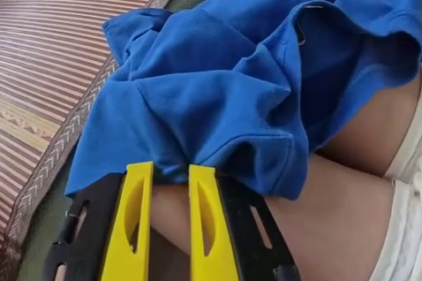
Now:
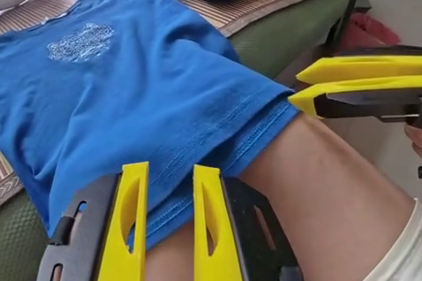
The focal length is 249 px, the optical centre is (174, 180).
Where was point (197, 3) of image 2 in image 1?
out of view
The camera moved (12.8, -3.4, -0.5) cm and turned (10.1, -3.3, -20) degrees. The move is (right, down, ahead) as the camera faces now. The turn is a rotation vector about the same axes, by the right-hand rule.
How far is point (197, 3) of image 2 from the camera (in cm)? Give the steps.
Same point in image 1: out of view, so can't triangulate
Depth by eye: about 60.2 cm
